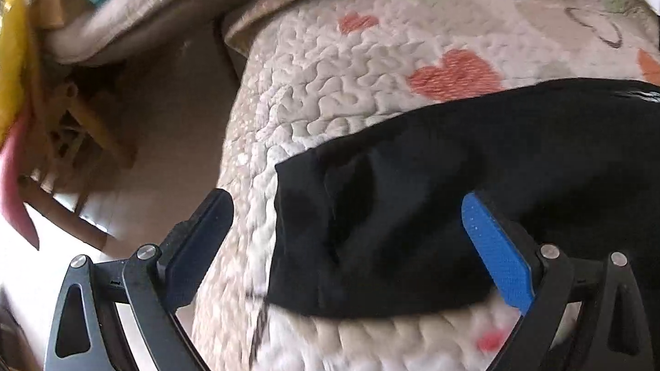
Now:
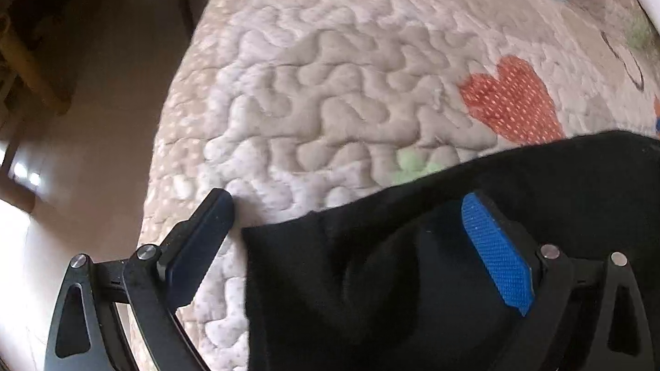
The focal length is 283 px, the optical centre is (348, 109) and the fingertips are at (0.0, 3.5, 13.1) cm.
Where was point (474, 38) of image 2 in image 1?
[423, 44]
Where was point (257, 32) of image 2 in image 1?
[280, 69]
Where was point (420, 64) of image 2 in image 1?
[379, 68]
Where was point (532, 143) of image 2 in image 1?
[462, 98]
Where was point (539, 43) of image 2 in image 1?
[486, 34]
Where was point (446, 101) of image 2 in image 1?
[396, 86]
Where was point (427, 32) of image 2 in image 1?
[385, 48]
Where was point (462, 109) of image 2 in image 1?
[408, 89]
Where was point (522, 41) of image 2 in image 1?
[468, 36]
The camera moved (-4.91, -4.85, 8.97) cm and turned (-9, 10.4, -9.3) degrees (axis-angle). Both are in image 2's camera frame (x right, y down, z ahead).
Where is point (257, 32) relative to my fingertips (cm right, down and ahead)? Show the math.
Same point in image 1: (280, 69)
Lens distortion: too large to triangulate
Depth ≈ 15.3 cm
Right of the camera ≈ -5.2 cm
Down from the camera ≈ -4.5 cm
Offset = (right, down, depth) - fingertips = (-5.2, -4.5, 15.3) - (0.0, 3.5, 13.1) = (-5.2, -8.0, 2.2) cm
Between the fingers? no
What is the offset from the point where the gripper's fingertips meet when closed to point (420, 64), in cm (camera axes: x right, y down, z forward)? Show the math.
Same point in image 1: (379, 68)
Lens distortion: small
Corrected for the turn = (379, 68) rotated by (9, -10.4, 9.3) degrees = (338, 23)
Parallax in x = 338 - 420 = -82 px
Pixels from centre = 338 - 348 = -10 px
Depth = (focal length · move right - pixels from centre · move ahead) / parallax = (283 · (-4.91) - (-10) · 8.97) / (-82) = (-1389.53 - (-89.7)) / (-82) = -1299.83 / (-82) = 15.9 cm
Right of the camera ≈ 4.2 cm
Down from the camera ≈ -2.7 cm
Offset = (right, down, depth) - fingertips = (4.2, -2.7, 15.9) - (0.0, 3.5, 13.1) = (4.2, -6.2, 2.8) cm
Between the fingers? no
